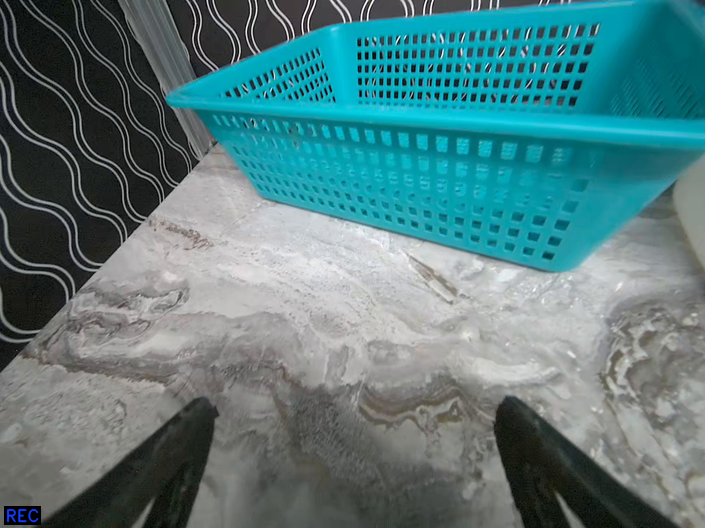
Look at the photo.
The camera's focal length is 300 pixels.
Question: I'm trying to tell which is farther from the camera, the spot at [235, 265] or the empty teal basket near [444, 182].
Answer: the spot at [235, 265]

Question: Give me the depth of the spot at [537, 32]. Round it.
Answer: about 11 in

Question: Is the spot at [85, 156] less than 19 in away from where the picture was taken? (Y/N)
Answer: Y

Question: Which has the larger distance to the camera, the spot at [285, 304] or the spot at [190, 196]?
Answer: the spot at [190, 196]

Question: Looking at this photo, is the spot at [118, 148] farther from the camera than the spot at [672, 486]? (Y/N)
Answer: Y

